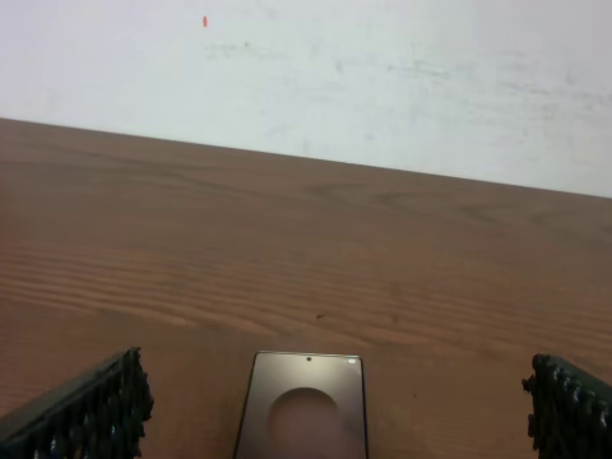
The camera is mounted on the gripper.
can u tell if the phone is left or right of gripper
Left
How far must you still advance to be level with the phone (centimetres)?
10.9 cm
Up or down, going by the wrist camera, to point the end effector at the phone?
Down
